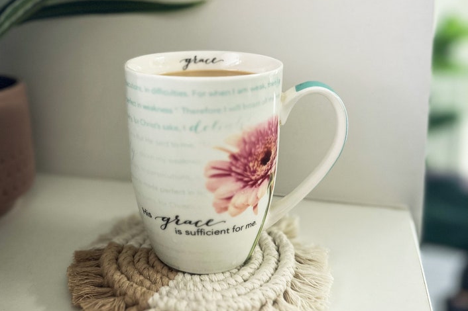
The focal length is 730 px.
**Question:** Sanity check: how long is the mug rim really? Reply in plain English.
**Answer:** Roughly 89mm at its longest.

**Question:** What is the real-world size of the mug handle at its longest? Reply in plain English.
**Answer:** Looks like 85mm.

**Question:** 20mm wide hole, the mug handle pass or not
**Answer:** No

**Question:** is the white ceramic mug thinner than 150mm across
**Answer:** Yes

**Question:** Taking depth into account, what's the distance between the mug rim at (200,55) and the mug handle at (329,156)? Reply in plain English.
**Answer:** Approximately 96mm.

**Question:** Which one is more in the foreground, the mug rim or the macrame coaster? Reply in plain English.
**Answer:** The macrame coaster is closest.

